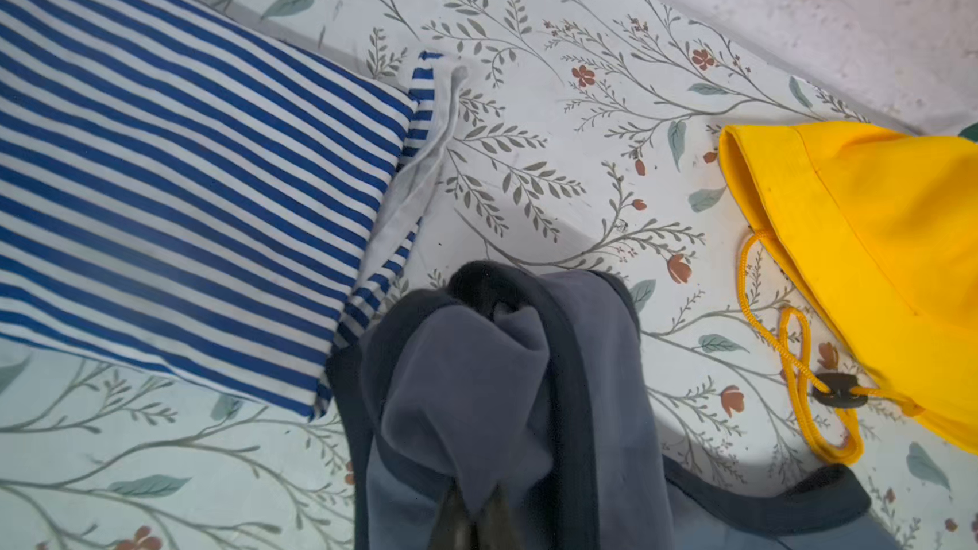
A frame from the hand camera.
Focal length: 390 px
Q: To retreat from the floral table cover at [154, 502], should a gripper at the image's centre head left or right in the picture?
A: right
Q: If the camera pans right, will the yellow hat at [916, 229] drift toward the middle of the frame?
A: yes
Q: Would turning the camera right reduce the error in centring the yellow hat at [916, 229]?
A: yes
